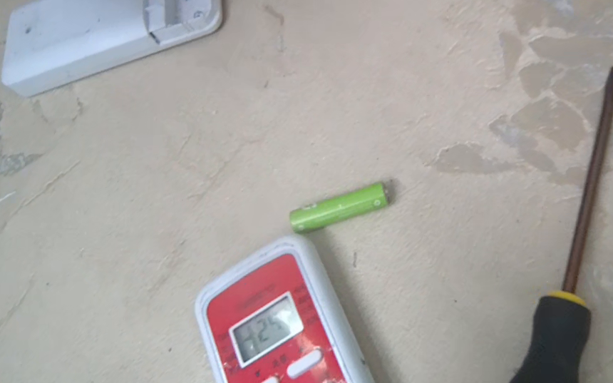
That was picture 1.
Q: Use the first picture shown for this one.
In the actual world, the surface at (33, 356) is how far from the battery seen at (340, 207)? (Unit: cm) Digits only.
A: 15.9
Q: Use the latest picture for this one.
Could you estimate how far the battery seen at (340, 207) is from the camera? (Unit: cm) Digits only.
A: 20.7
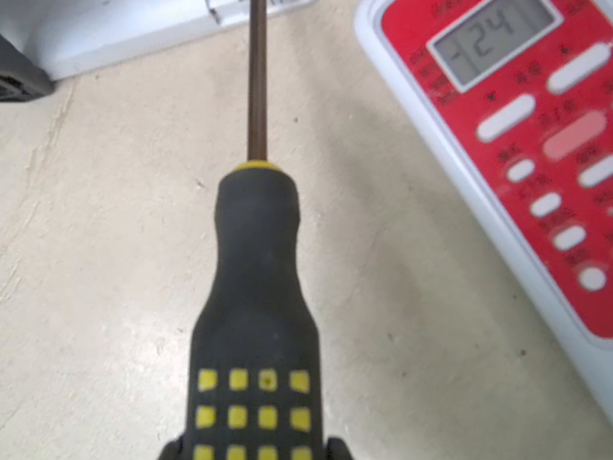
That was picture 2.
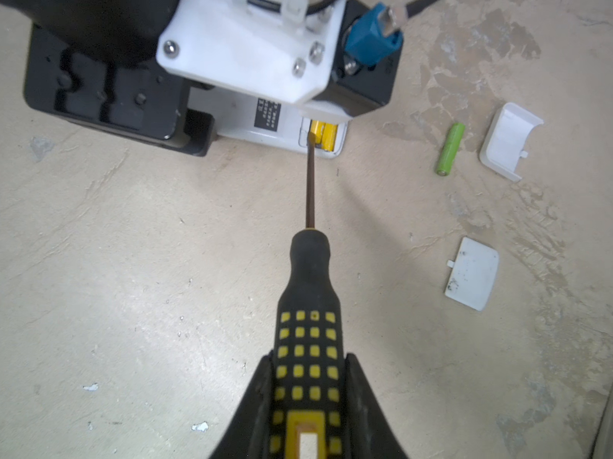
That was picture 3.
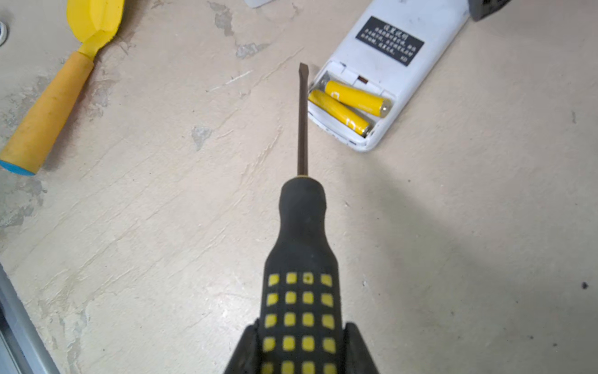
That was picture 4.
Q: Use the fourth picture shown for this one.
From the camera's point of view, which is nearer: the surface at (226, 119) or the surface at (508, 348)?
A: surface at (508, 348)
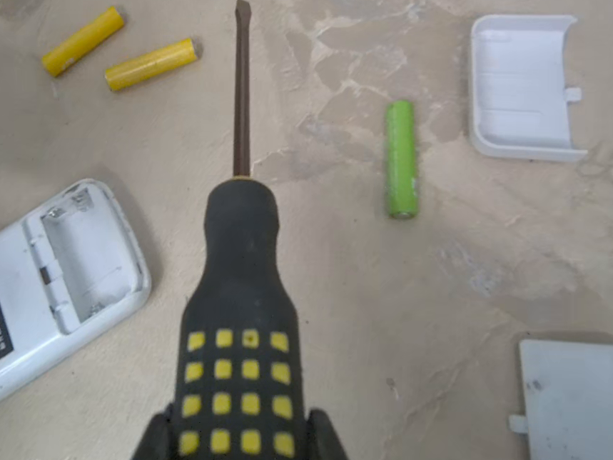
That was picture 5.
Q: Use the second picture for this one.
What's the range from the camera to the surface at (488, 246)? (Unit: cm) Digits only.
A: 14.5
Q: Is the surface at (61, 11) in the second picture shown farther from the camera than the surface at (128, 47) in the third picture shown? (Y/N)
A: Y
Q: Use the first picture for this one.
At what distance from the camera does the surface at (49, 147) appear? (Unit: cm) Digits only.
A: 29.5
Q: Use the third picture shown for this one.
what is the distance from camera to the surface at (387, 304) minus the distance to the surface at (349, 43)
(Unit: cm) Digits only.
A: 11.3
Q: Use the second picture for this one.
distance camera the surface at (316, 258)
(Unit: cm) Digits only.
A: 15.5
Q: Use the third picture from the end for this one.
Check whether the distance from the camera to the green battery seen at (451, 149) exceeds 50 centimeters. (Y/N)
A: N
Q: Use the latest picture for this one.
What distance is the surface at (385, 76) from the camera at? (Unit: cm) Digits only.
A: 20.7
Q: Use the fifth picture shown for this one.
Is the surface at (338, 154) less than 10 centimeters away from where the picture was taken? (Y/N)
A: N
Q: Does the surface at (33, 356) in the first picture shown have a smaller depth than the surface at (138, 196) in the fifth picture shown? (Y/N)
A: N
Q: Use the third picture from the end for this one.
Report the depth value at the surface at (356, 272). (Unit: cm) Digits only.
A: 20.7
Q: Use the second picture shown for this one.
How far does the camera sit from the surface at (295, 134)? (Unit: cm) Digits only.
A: 15.6
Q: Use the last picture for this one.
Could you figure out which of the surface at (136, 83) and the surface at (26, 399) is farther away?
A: surface at (136, 83)
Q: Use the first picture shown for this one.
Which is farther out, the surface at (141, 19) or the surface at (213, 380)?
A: surface at (141, 19)
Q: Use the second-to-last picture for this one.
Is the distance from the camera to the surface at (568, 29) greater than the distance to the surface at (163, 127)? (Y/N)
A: N
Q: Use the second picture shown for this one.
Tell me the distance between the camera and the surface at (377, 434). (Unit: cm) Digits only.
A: 15.0
